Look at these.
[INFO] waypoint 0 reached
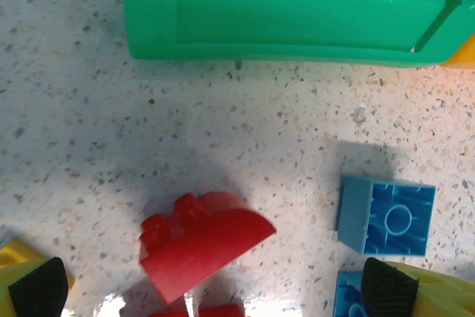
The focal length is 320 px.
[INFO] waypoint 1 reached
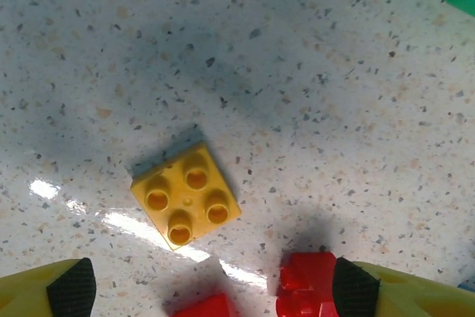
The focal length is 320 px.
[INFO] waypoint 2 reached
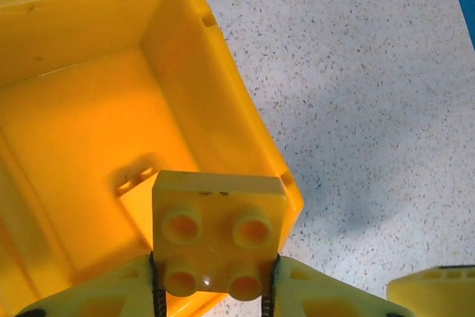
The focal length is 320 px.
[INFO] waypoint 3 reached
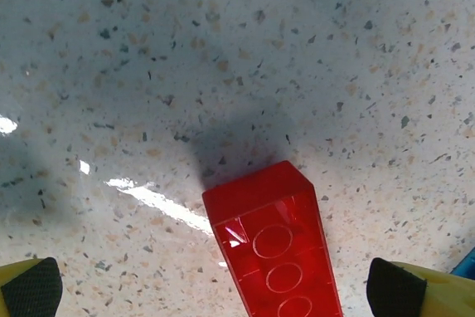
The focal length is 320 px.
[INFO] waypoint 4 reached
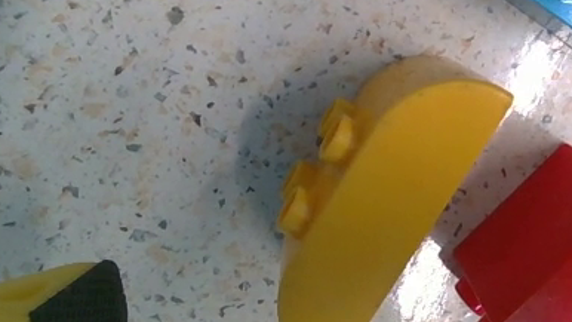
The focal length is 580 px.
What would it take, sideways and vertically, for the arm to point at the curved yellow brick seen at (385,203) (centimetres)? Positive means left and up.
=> (-0.4, +0.7)
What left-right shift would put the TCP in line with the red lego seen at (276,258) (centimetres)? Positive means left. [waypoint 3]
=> -2.0
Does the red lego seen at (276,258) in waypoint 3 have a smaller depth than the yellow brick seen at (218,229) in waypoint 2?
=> No.
